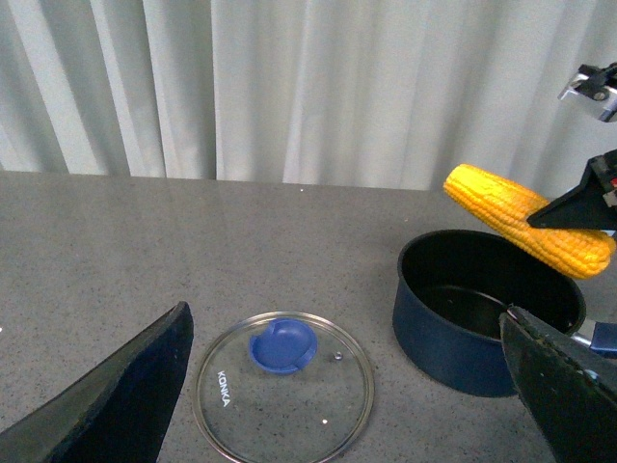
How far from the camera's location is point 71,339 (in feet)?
1.314

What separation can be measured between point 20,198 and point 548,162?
3.164 feet

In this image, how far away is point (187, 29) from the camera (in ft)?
2.038

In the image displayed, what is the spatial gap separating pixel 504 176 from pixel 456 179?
388 mm

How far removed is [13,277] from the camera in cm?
48.8

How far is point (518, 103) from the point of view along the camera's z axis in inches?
24.30

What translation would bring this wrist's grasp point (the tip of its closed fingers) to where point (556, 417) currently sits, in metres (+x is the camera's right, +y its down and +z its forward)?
(0.043, 0.016, -0.022)

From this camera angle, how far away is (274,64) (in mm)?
651

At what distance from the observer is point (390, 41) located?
589 mm

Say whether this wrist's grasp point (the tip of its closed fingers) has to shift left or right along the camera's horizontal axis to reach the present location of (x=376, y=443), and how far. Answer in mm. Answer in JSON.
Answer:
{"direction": "right", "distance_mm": 47}

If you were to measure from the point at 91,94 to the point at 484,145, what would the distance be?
705mm

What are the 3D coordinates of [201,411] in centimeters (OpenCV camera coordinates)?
(-9.1, 15.0, 33.0)

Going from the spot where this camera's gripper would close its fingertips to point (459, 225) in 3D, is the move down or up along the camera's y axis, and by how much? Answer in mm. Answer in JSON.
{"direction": "up", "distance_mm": 41}

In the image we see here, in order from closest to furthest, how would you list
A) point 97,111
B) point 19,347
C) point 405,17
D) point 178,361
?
point 178,361 → point 19,347 → point 405,17 → point 97,111

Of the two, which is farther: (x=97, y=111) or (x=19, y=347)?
(x=97, y=111)

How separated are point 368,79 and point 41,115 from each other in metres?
0.617

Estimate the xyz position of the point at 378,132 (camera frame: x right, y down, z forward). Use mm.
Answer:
(124, -183, 672)

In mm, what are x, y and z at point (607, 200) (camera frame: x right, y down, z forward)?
(224, -28, 285)

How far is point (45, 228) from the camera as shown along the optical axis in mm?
595

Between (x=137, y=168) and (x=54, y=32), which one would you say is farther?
(x=137, y=168)

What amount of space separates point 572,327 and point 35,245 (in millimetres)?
665

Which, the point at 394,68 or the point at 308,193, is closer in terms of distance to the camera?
the point at 394,68

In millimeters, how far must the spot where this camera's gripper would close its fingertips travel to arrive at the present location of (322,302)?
359

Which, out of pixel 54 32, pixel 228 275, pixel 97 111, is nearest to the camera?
pixel 228 275

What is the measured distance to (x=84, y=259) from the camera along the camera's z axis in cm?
52.4

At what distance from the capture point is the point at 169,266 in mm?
513

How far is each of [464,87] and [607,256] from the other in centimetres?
43.2
